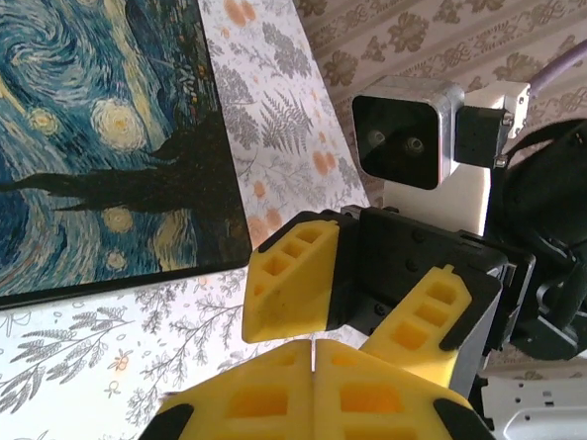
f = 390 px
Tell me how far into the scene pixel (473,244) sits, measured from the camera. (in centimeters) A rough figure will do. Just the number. 16
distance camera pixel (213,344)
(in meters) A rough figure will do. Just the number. 0.33
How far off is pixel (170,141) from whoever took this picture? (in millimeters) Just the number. 238
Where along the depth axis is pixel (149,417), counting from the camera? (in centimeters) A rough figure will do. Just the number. 27
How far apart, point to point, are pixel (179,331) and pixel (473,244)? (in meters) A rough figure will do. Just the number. 0.24
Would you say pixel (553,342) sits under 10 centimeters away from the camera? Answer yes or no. no
